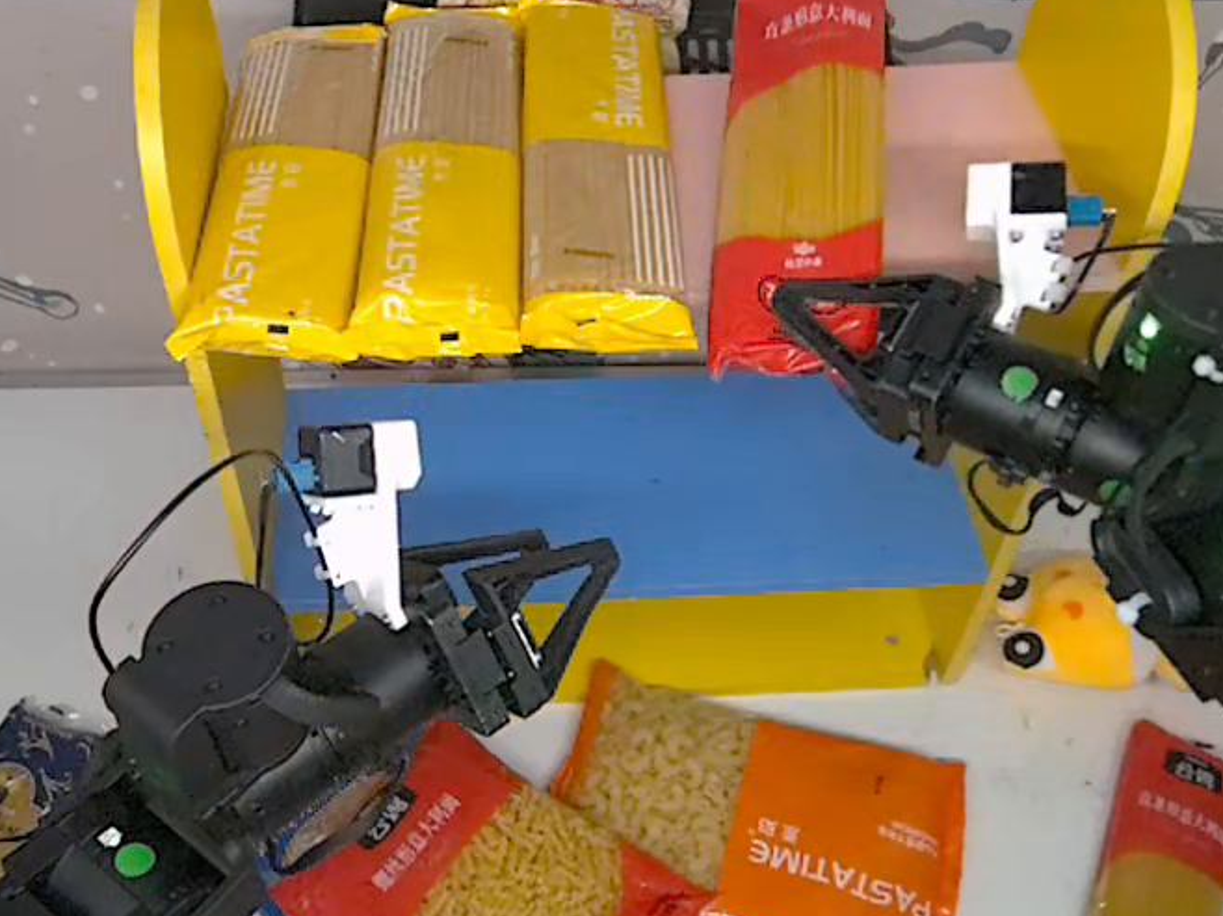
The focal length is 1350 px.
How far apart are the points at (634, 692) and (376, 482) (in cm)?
44.5
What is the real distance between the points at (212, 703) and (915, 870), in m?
0.59
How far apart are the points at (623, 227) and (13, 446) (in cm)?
74.3
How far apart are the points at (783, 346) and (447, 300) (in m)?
0.17
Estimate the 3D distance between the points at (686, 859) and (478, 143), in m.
0.48
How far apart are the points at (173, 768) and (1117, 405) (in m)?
0.41
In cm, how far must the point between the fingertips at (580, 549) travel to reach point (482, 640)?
9.4
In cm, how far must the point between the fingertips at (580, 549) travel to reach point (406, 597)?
10.1
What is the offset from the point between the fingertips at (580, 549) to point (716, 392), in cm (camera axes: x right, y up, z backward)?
6.7, 7.6, -1.3
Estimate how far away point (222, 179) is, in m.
0.75
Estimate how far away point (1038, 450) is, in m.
0.61
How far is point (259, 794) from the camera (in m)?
0.56
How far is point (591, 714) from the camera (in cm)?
98.7
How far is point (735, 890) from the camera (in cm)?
88.3
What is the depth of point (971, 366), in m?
0.62
